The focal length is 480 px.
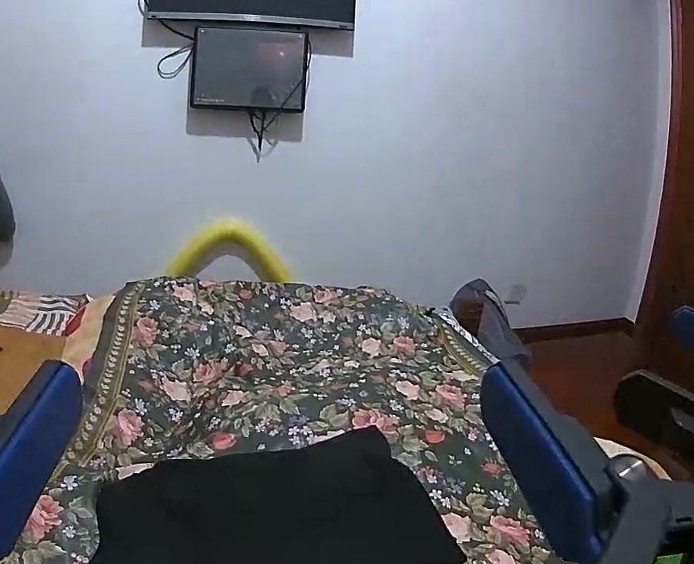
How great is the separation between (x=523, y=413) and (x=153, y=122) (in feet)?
5.568

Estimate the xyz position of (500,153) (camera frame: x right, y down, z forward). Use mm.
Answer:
(656, -519, 1910)

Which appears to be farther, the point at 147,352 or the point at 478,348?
the point at 478,348

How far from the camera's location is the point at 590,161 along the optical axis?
2058mm

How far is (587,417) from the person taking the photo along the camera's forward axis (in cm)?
166.2

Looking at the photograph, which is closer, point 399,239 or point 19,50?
point 19,50

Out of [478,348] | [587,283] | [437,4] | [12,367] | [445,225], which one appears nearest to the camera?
[12,367]

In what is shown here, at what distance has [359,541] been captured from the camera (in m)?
0.377

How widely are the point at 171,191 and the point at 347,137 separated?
2.208ft

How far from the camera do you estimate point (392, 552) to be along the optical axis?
14.31 inches

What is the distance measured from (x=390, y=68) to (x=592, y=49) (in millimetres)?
1076

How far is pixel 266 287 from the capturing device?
106.0 centimetres

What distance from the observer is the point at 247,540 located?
37.8 centimetres

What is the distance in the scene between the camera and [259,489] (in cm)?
45.5

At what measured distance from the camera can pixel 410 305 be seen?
1062 millimetres

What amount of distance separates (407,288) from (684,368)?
4.918ft

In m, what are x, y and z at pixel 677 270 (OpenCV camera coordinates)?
(1.707, -0.004, 2.045)

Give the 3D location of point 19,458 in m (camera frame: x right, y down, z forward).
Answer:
(-0.064, 0.038, 0.077)

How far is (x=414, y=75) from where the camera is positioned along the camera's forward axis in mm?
1708

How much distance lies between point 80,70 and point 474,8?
1.546 m

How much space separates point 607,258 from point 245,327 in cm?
207.0

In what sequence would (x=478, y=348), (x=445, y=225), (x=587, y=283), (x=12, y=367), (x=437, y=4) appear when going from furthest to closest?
(x=587, y=283) → (x=445, y=225) → (x=437, y=4) → (x=478, y=348) → (x=12, y=367)
